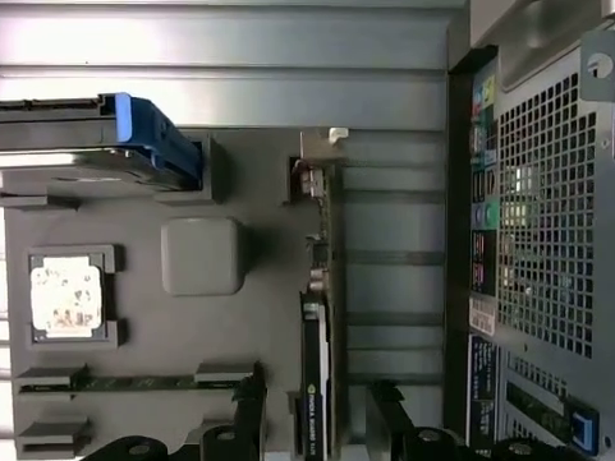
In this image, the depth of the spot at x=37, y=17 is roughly 32.5 cm.
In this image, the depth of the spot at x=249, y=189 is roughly 32.1 cm.
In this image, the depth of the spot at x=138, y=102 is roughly 16.5 cm.
